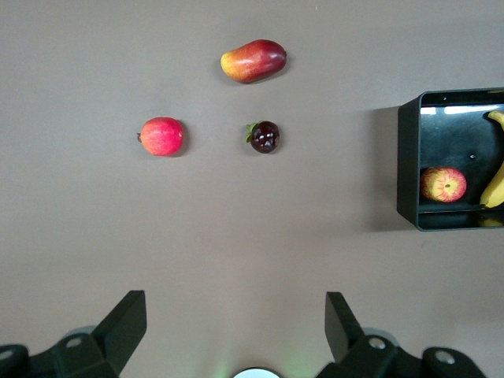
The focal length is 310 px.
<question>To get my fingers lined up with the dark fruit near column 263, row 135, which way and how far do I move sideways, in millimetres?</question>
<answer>Around 26 mm to the right.</answer>
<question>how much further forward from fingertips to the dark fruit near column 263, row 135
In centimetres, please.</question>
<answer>42.0 cm in the pointing direction.</answer>
